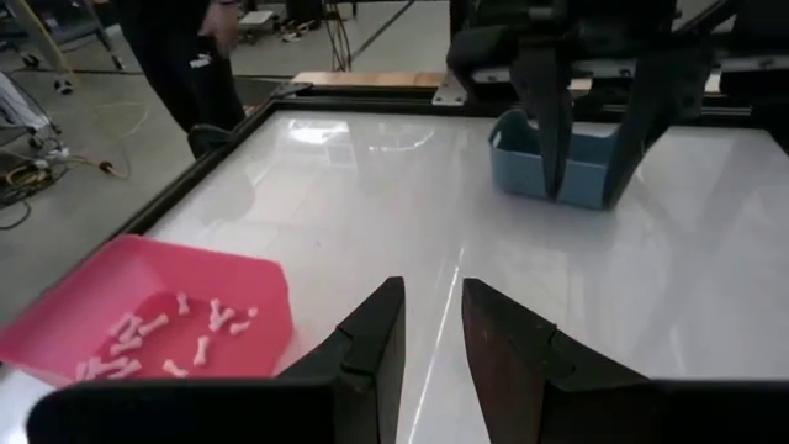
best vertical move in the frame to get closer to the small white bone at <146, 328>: down
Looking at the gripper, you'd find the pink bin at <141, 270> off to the left in this shot.
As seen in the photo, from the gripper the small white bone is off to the left.
